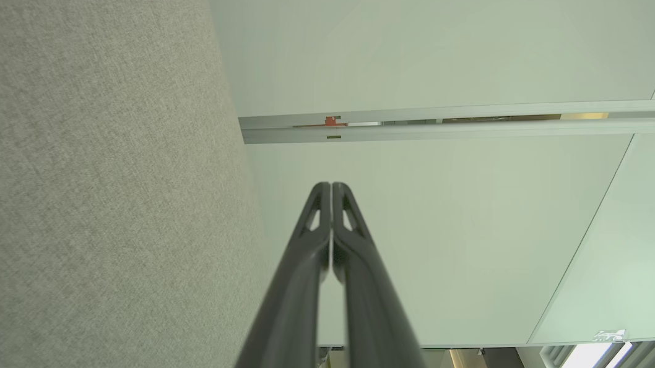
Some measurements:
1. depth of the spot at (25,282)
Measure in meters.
The depth of the spot at (25,282) is 0.130 meters.
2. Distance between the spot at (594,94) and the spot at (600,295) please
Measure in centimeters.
The real-world distance between the spot at (594,94) and the spot at (600,295) is approximately 89.0 centimeters.
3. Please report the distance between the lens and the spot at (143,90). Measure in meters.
Measured from the camera, the spot at (143,90) is 0.208 meters away.
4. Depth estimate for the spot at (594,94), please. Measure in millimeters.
The z-distance from the camera to the spot at (594,94) is 668 millimeters.
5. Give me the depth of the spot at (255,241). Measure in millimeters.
From the lens, the spot at (255,241) is about 455 millimeters away.
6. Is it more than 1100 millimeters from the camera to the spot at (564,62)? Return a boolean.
false
